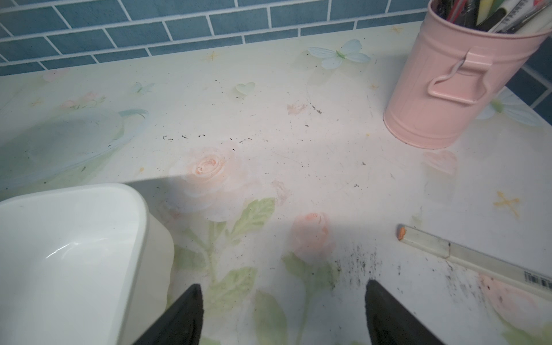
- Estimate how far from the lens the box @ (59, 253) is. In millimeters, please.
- 200 mm
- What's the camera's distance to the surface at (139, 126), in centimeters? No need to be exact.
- 30 cm
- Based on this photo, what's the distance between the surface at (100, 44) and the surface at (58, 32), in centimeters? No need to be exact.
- 7 cm
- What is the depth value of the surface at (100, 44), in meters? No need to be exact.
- 0.43 m
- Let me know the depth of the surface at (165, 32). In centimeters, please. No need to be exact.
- 42 cm
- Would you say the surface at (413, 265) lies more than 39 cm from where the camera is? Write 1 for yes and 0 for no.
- 0
